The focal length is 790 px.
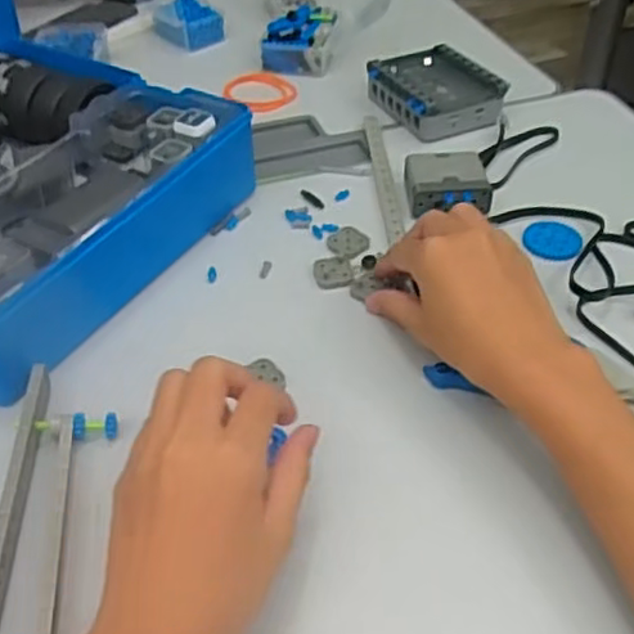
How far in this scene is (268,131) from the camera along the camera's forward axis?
2.230ft

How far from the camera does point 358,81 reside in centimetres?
71.7

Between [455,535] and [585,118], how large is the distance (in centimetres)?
39.1

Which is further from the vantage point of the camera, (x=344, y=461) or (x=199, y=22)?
(x=199, y=22)

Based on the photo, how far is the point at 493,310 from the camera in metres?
0.41

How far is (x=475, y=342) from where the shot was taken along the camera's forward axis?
16.16 inches

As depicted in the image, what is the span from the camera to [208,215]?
0.57m

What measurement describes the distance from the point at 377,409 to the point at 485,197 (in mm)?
195

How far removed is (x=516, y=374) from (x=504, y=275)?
56mm

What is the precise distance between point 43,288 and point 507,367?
0.843 ft

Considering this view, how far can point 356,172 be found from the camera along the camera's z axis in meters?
0.62

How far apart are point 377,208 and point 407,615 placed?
293mm

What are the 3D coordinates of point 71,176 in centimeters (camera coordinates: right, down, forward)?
(-17.8, -10.2, 56.9)

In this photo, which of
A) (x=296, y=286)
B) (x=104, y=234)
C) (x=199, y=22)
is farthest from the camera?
(x=199, y=22)

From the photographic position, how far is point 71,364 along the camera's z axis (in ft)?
1.54

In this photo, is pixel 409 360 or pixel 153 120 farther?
pixel 153 120

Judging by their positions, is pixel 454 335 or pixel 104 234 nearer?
pixel 454 335

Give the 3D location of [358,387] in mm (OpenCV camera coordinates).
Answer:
(24, 42, 466)

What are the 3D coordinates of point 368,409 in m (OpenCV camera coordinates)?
(0.029, 0.053, 0.455)

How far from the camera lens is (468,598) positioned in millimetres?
389

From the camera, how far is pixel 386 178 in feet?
1.98

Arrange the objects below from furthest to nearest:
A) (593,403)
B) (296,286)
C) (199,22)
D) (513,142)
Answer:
(199,22)
(513,142)
(296,286)
(593,403)

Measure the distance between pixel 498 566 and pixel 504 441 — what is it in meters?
0.07
